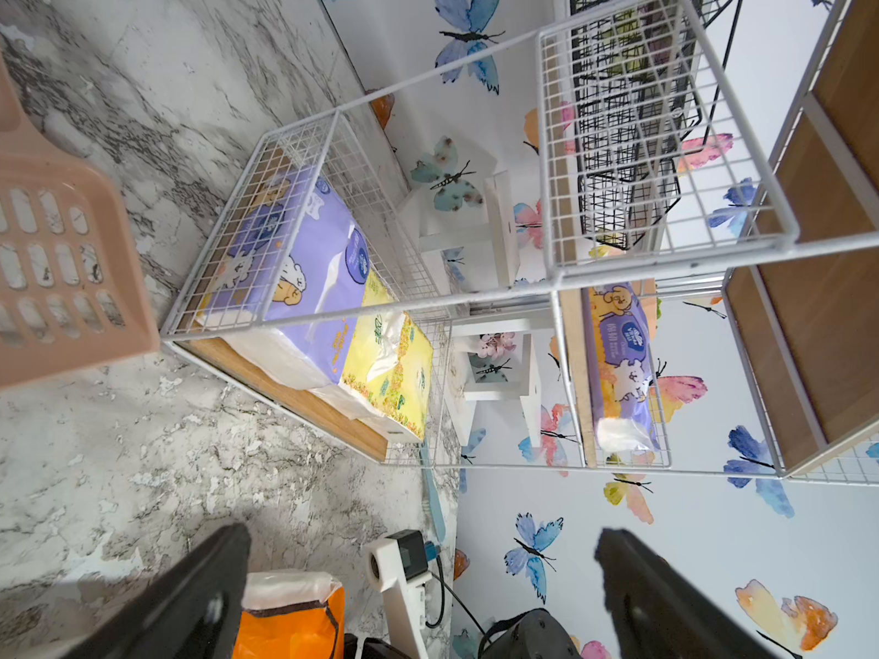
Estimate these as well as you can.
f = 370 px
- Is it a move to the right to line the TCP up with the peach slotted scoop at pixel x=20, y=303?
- No
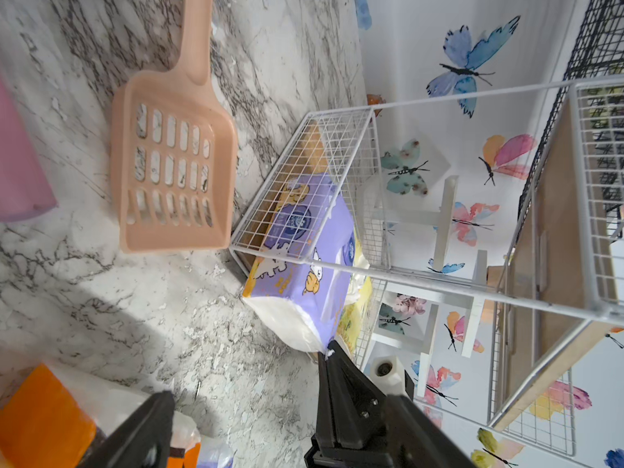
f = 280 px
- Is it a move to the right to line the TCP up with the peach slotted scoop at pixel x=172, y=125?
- No
